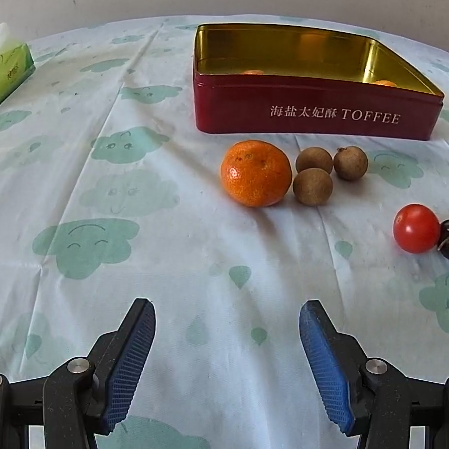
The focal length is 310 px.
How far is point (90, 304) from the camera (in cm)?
14.7
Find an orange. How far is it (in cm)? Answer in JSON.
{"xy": [256, 171], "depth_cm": 17.0}
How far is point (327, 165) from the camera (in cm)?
19.6
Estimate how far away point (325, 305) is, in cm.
14.9
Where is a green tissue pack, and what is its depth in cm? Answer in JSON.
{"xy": [2, 62], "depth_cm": 30.0}
